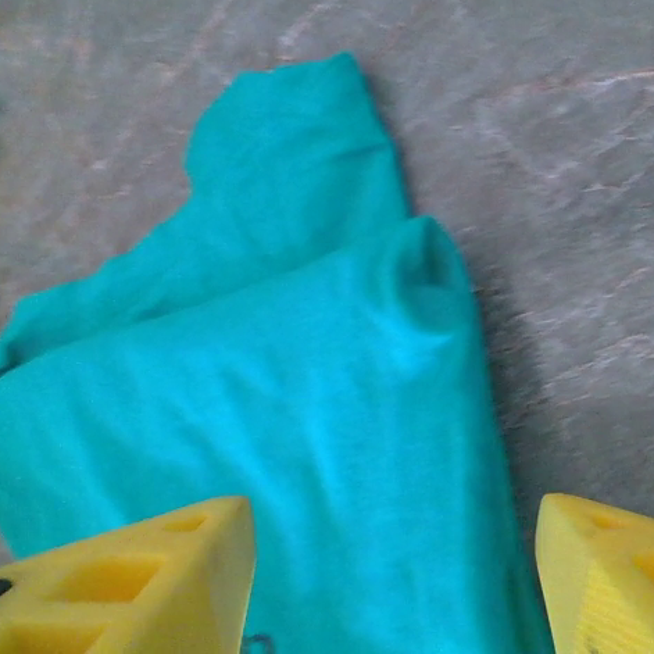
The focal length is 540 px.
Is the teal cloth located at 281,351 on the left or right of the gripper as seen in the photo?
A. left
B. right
A
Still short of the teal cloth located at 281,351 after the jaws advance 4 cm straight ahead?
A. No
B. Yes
B
